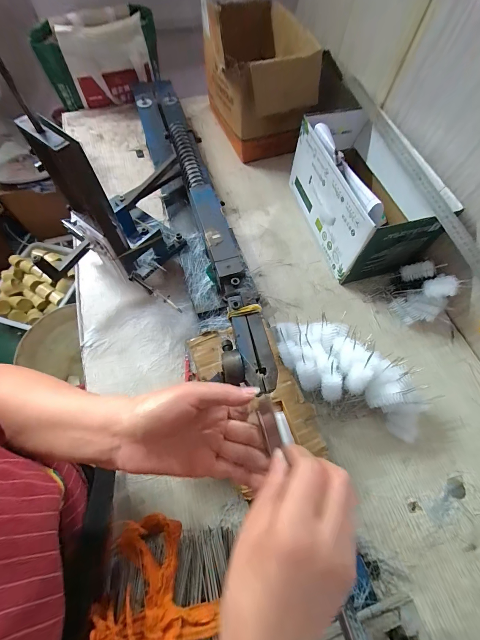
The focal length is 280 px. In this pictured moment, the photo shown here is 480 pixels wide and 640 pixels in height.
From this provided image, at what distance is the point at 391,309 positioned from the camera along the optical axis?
48.3 centimetres

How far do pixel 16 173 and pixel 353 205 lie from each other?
1340mm

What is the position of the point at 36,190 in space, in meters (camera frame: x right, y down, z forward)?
(-0.849, -0.538, 1.174)

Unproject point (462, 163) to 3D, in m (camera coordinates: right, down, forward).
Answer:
(0.325, -0.229, 0.412)

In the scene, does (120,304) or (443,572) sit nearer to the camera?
(443,572)

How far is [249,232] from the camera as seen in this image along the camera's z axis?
1.868 ft

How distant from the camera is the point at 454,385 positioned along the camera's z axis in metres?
0.440

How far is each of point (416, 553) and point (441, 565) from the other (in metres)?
0.030

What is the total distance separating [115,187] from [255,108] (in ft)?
1.109

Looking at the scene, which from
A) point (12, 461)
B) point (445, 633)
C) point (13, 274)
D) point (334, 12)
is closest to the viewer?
point (12, 461)

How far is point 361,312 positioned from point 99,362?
0.443 m

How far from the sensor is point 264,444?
27.4cm

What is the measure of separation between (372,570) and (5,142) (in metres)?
1.687

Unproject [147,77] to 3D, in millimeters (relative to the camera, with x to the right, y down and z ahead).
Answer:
(-265, -693, 806)

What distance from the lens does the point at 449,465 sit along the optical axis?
38.6cm

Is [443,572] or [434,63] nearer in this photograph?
[443,572]

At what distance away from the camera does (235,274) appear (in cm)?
32.5

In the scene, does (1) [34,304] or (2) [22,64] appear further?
(1) [34,304]

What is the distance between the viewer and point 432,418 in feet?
1.359

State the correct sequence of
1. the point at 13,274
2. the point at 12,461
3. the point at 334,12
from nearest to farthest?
the point at 12,461
the point at 334,12
the point at 13,274

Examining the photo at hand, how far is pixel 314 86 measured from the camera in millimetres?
538

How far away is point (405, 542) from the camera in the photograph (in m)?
0.347

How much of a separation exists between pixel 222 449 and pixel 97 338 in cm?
29.8
